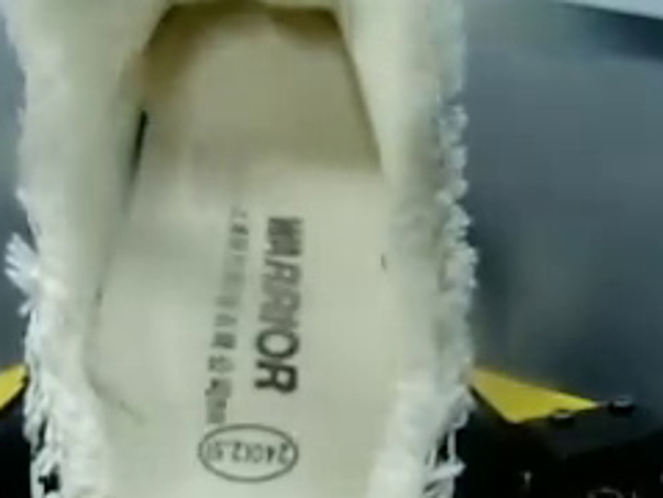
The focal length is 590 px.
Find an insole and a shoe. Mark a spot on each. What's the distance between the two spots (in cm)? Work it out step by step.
Insole: pixel (238, 355), depth ≈ 11.3 cm
Shoe: pixel (244, 272), depth ≈ 12.9 cm
Gap across the image ≈ 1.4 cm
Depth gap = 12.9 − 11.3 = 1.6 cm
Total distance = √(gap across the image² + depth gap²) = √(1.4² + 1.6²) = 2.1 cm
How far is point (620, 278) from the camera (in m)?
0.154
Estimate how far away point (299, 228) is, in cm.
13.7
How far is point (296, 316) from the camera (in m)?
0.120
